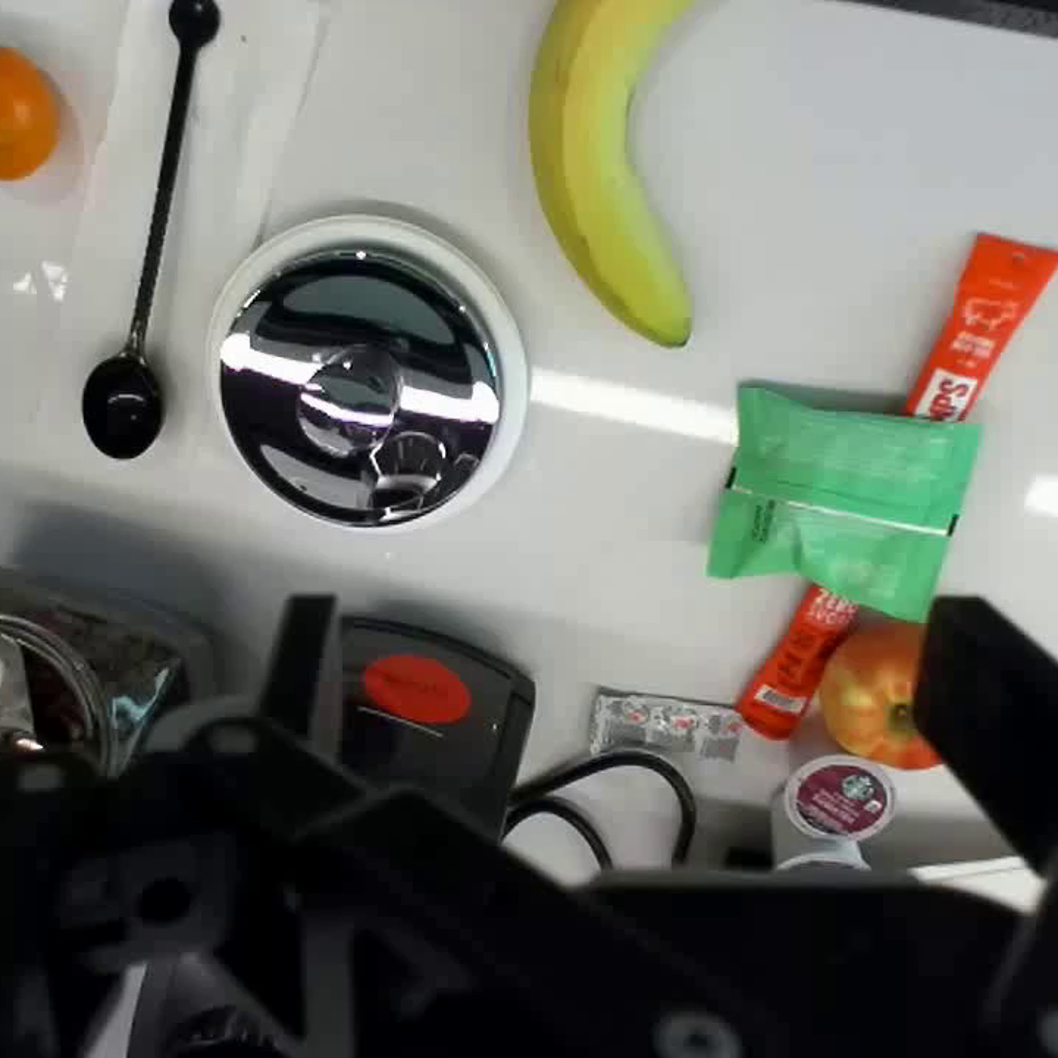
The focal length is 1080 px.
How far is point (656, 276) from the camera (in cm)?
44.2
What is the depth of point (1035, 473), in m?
0.47
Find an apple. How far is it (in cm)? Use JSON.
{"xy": [864, 704], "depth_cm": 47.5}
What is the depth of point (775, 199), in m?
0.44
